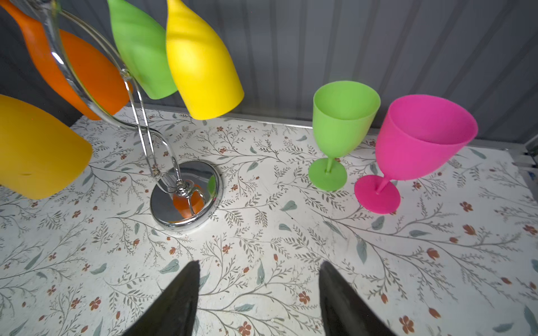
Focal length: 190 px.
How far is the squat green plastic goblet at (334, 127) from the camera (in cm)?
31.9
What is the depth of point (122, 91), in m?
0.29
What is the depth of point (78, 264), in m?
0.34
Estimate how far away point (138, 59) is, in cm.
25.9
